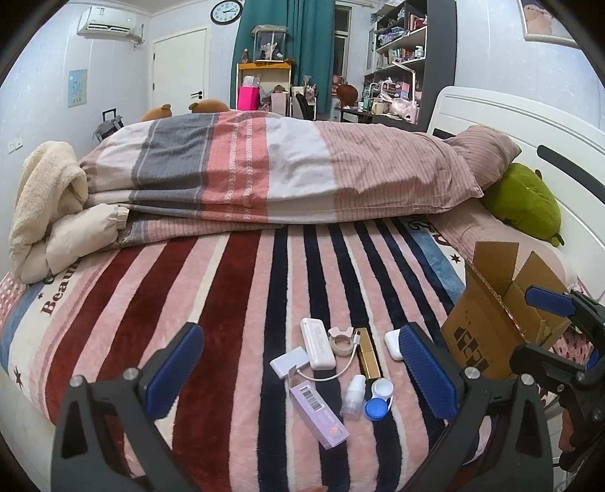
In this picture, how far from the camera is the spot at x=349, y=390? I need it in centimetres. 25.5 cm.
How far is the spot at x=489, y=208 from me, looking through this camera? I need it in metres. 0.596 m.
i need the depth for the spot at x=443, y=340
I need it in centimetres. 33.0 cm.
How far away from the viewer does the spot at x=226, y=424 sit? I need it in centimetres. 21.3 cm.
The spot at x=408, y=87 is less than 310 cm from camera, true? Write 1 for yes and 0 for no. 1
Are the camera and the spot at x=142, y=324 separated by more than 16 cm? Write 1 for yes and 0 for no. 1
